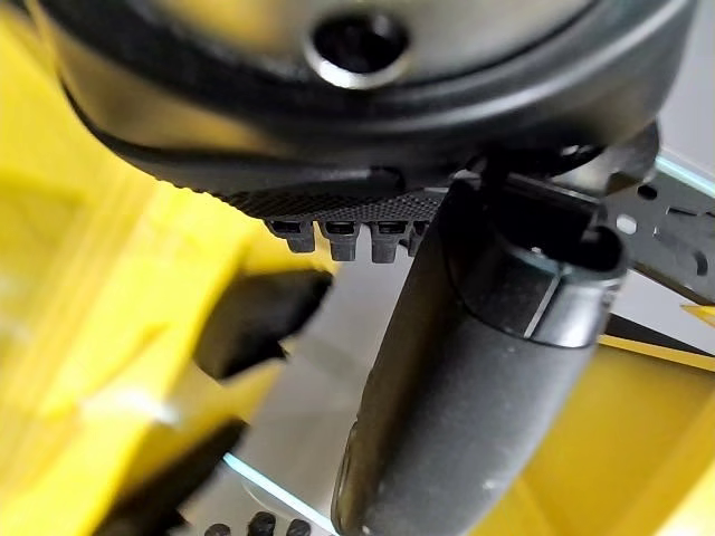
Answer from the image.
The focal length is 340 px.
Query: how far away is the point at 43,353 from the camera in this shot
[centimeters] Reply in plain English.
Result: The distance from the camera to the point at 43,353 is 21.2 cm.
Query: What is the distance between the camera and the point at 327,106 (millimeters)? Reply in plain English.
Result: The point at 327,106 appears at a camera distance of 48 mm.
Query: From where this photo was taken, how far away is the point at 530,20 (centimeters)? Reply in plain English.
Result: Along the camera's viewing axis, the point at 530,20 is 3.9 cm out.
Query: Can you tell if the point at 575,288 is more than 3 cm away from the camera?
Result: Yes.
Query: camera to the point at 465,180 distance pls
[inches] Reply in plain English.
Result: The distance from the camera to the point at 465,180 is 2.5 in.
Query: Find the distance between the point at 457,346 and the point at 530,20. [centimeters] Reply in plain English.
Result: The Euclidean distance from the point at 457,346 to the point at 530,20 measures 4.8 cm.
